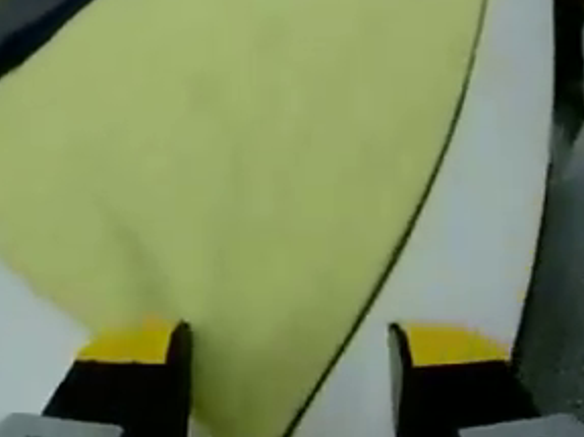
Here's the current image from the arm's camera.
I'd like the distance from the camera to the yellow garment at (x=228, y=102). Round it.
About 18 cm
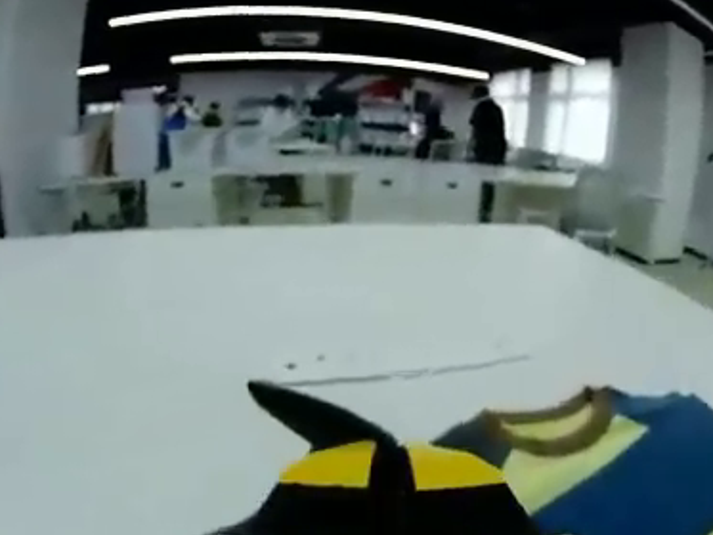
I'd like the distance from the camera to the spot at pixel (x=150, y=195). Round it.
About 198 cm
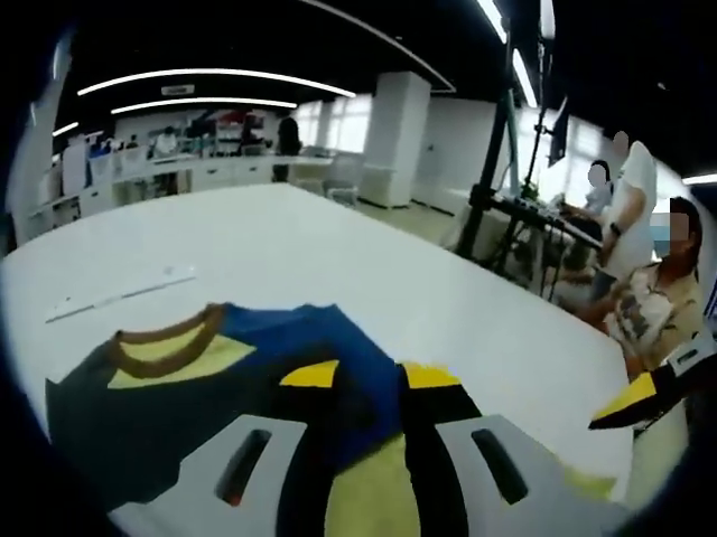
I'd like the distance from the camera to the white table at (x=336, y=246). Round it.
About 41 cm
